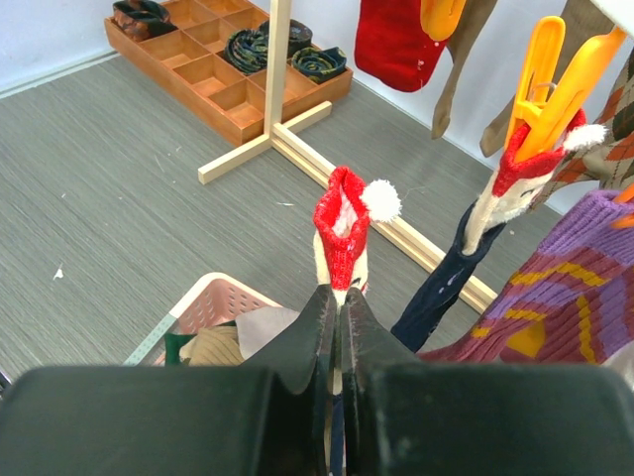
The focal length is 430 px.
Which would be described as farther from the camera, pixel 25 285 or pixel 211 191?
pixel 211 191

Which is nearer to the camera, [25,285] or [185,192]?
[25,285]

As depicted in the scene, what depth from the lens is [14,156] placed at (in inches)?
23.98

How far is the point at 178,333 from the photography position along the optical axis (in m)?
0.42

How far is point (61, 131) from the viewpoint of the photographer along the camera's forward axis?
25.51 inches

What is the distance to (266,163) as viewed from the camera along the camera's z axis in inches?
26.35

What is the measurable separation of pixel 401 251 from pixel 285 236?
0.17 metres

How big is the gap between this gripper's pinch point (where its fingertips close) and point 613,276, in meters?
0.19

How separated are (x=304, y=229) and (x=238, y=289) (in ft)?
0.60

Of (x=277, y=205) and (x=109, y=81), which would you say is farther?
(x=109, y=81)

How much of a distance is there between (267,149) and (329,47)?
11.99 inches

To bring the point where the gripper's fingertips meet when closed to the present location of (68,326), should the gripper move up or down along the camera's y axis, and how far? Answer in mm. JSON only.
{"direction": "down", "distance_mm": 77}

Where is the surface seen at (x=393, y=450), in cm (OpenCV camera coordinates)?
(0.6, 1.5, 3.0)

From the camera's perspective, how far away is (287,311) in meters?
0.41

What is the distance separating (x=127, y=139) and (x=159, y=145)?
4.8 cm

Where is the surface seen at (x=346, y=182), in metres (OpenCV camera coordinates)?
(0.011, -0.020, 0.155)

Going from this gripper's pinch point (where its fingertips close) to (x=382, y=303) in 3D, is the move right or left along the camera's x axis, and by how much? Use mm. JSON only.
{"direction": "right", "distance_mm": 80}

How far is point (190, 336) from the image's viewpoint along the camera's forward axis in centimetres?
40.4

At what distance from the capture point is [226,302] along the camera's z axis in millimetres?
471

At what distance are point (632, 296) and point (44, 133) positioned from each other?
2.390ft

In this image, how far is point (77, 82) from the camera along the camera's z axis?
2.343ft

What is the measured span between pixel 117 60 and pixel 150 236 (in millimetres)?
386

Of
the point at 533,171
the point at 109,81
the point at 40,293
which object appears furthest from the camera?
the point at 109,81

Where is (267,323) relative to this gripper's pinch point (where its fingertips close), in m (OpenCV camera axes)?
(-0.052, 0.061, 0.257)

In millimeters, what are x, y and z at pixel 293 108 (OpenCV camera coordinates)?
(-37, -210, 702)

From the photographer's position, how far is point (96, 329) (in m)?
0.48

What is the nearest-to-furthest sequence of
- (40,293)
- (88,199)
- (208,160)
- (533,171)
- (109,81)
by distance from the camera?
(533,171)
(40,293)
(88,199)
(208,160)
(109,81)
